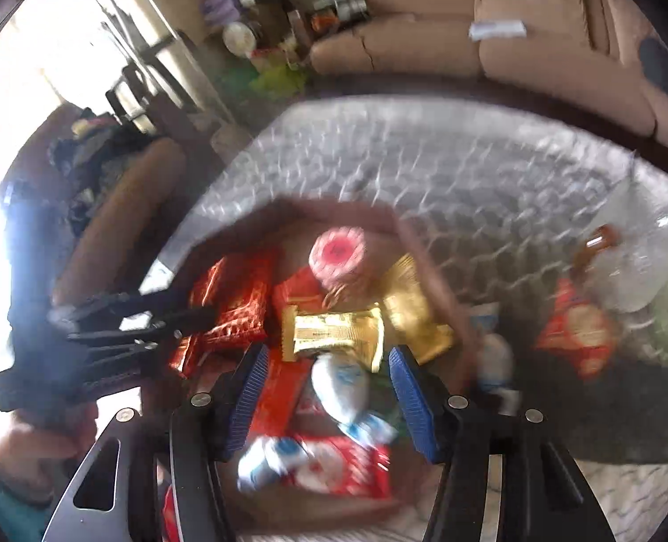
**Question:** What distance is there between the surface at 137,286 and the surface at 474,412 (cm)?
**Answer:** 91.3 centimeters

**Question:** What distance is there between the surface at 303,331 and the surface at 449,92 (cm)?
**Answer:** 87.6 centimeters

**Question:** What distance is there between the surface at 326,416 and the surface at 211,293 (cm)?
**Answer:** 14.0 centimeters

